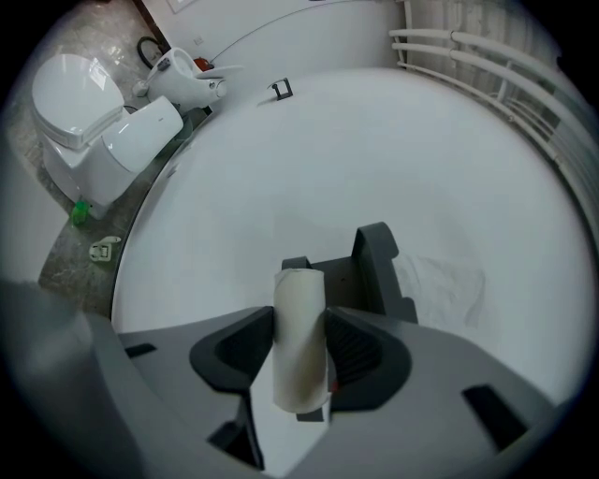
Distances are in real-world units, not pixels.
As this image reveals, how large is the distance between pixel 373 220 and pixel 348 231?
4.1 cm

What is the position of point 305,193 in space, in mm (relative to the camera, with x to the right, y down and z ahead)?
(8, -74, 247)

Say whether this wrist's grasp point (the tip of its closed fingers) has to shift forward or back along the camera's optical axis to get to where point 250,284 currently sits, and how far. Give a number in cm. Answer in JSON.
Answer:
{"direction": "forward", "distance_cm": 9.7}

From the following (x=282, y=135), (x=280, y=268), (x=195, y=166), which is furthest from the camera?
(x=195, y=166)

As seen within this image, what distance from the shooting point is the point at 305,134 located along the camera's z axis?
0.344 m

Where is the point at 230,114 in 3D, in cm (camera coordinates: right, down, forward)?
(-55.6, -94.7, 84.5)

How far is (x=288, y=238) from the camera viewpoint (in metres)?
0.218

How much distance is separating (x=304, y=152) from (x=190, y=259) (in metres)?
0.356

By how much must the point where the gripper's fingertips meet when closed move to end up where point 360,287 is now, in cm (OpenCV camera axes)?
(8.0, 1.2, 5.4)

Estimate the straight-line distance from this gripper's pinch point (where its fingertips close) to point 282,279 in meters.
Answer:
0.020

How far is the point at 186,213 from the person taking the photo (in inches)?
13.69

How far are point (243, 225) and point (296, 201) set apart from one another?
110 millimetres

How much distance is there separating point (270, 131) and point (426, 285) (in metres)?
0.565

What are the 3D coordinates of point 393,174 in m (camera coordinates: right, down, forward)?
(0.162, -0.106, 0.212)

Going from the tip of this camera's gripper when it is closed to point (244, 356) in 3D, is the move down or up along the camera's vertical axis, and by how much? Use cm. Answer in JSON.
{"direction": "down", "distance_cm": 2.1}

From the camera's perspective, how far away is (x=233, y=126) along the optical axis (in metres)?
0.611

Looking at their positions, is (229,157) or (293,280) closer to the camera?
(293,280)

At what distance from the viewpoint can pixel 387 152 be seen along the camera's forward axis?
9.40 inches

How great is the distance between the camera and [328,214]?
0.215m

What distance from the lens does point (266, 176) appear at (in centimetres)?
30.3

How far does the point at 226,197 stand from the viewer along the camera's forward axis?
31.6 cm

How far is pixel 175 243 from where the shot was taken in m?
0.307

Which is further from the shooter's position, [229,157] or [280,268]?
[229,157]

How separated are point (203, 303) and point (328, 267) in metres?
0.229

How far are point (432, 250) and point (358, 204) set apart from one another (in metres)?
0.124

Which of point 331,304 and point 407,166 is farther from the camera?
point 407,166

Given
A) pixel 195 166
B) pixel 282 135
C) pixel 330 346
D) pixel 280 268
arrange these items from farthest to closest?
pixel 195 166 → pixel 282 135 → pixel 280 268 → pixel 330 346
